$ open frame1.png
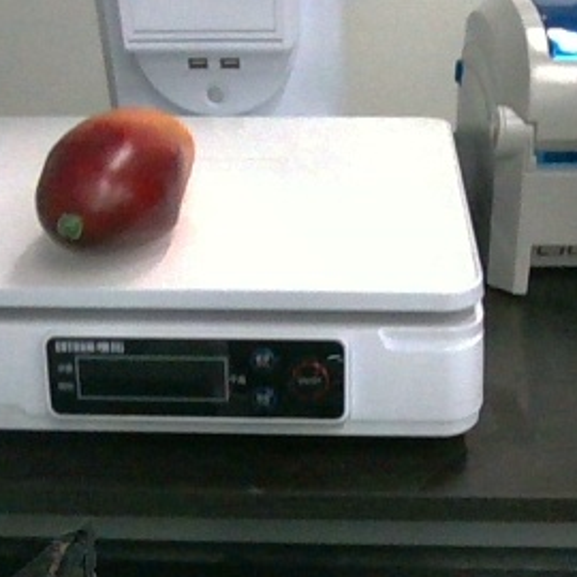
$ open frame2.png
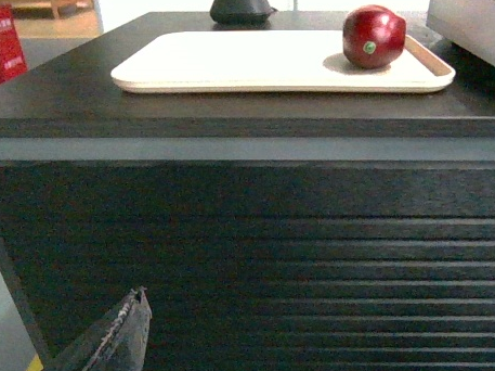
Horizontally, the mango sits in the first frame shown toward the left.
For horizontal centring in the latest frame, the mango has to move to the left.
